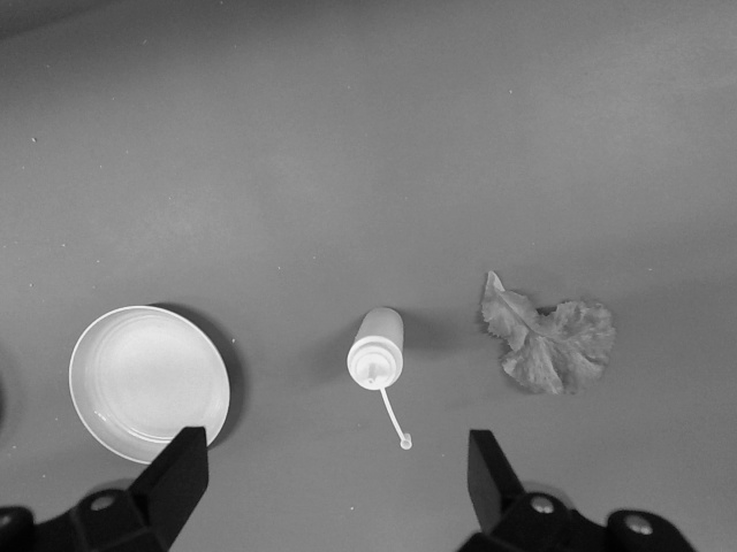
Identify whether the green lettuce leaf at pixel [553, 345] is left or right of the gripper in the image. Pretty sure it's right.
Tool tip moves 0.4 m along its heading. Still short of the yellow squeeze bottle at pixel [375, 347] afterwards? No.
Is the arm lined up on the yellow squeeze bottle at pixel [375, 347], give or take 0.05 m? Yes.
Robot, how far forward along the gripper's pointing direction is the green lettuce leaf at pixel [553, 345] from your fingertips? Estimated 0.324 m.
